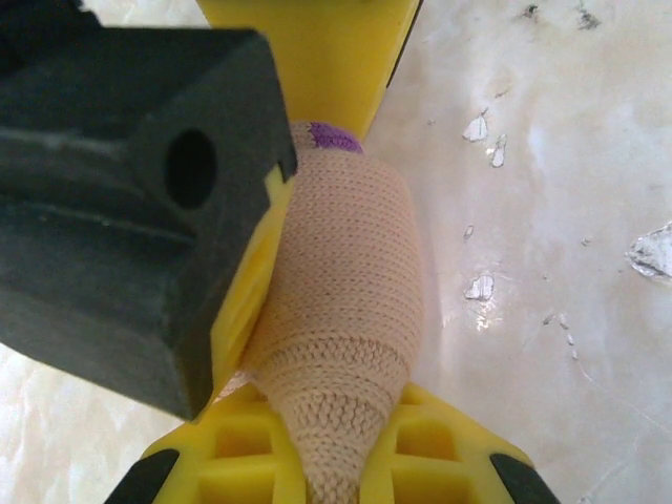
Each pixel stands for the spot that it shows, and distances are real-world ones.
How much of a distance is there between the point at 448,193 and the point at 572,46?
55mm

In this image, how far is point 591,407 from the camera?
0.313ft

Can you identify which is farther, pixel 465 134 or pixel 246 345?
pixel 465 134

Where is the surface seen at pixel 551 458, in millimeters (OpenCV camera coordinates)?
(52, 47, 96)

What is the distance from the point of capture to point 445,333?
0.365 feet

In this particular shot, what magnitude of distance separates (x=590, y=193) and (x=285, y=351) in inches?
3.54

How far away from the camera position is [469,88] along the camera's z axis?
12.7 centimetres

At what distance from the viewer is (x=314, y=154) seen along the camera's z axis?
85 millimetres

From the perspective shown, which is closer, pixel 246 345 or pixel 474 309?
pixel 246 345

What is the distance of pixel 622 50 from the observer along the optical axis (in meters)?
0.11

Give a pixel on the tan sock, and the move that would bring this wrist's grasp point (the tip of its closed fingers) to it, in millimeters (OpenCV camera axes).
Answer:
(341, 305), offset (1, -26, -21)

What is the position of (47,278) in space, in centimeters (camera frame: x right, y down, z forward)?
(-2.5, 0.2, 3.6)

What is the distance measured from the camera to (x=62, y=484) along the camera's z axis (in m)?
0.14

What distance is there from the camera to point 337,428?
63mm

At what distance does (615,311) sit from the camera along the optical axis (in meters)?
0.10

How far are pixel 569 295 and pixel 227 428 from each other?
8.7 cm

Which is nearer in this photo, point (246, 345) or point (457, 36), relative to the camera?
point (246, 345)
